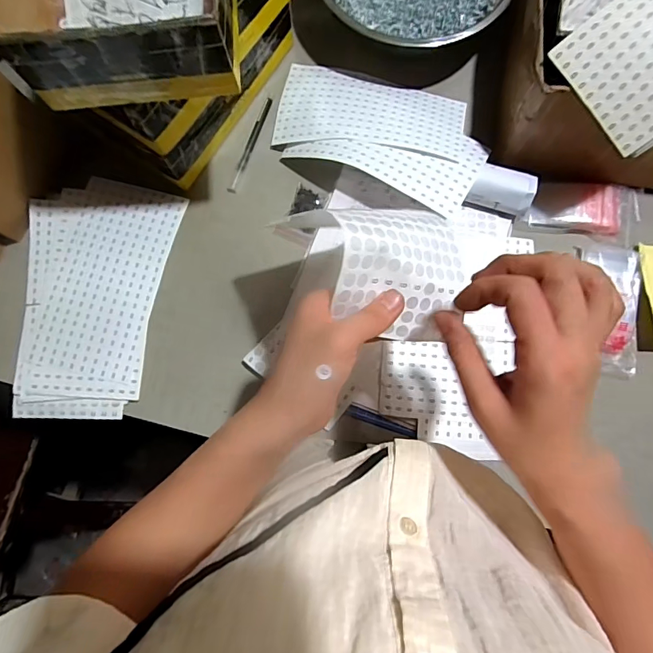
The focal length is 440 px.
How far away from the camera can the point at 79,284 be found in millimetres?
501

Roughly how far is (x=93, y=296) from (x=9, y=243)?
0.121 meters

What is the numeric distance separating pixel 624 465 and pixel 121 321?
59.4 centimetres

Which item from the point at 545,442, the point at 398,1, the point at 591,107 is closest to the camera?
the point at 545,442

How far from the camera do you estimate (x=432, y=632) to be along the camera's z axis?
0.637ft

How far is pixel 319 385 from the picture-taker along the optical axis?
27.9 centimetres

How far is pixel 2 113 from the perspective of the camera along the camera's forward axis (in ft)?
1.408

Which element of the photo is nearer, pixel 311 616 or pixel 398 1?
pixel 311 616

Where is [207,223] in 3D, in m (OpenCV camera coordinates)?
(-0.143, -0.124, 0.525)

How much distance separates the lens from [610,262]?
495 mm

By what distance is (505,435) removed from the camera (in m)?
0.254

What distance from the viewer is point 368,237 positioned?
29.2 centimetres

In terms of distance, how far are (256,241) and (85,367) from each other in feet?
0.792

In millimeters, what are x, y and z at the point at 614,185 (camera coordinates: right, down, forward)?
(340, -166, 513)

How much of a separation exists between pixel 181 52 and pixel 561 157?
42.5 cm

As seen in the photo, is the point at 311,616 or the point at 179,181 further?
the point at 179,181

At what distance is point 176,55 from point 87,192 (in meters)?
0.262

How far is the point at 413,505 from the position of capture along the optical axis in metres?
0.274

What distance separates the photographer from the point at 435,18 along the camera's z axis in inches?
21.29

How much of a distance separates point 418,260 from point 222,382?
0.919ft

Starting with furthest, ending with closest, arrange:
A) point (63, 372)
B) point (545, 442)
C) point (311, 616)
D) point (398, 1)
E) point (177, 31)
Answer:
point (398, 1), point (63, 372), point (177, 31), point (545, 442), point (311, 616)

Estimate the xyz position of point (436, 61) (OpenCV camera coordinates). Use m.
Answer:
(0.147, -0.354, 0.582)
